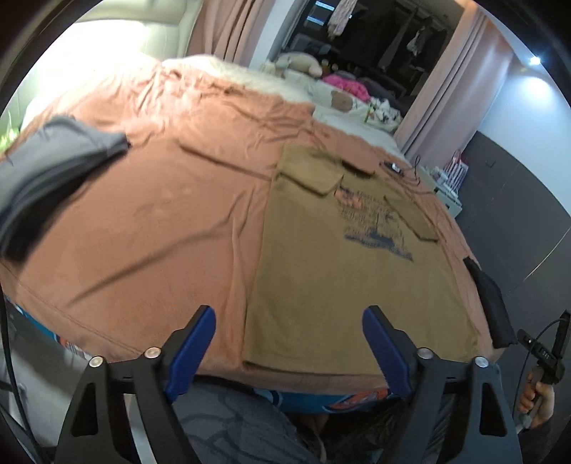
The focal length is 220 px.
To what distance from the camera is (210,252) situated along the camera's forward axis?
261 mm

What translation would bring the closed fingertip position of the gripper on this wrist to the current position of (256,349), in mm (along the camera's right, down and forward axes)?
(-29, 66, 67)

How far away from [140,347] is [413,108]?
2005 mm

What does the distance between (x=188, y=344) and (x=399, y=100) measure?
2.502 meters

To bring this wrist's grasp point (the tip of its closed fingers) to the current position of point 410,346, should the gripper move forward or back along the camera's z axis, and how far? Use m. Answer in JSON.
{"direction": "back", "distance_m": 0.061}

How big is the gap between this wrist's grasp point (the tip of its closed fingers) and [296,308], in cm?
12.6

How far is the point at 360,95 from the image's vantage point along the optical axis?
140.2 centimetres

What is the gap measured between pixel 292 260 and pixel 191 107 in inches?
24.38

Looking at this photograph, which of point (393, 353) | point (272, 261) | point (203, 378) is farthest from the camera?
point (272, 261)

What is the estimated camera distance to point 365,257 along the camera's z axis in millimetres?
367

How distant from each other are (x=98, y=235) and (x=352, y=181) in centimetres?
59.5

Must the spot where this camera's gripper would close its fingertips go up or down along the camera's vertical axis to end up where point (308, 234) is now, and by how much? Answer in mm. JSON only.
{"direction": "up", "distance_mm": 55}

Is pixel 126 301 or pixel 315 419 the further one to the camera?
pixel 315 419

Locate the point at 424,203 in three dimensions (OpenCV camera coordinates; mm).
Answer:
(541, -169, 724)

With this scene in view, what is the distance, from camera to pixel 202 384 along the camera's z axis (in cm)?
16.7

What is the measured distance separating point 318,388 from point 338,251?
0.212 meters

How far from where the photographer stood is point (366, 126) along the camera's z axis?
1.365 m

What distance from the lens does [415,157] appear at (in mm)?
1557

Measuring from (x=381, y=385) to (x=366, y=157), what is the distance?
790mm

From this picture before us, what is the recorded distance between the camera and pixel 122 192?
0.261 meters

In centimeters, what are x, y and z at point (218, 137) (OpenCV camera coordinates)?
(-17.3, -27.9, 49.6)

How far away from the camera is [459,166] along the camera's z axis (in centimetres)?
138.8

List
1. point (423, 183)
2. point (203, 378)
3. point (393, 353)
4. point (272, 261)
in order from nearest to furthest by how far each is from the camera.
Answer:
point (393, 353) < point (203, 378) < point (272, 261) < point (423, 183)

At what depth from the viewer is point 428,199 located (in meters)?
0.749

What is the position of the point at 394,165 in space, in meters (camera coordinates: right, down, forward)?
(0.461, -0.346, 0.811)

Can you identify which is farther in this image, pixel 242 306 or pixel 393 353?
pixel 242 306
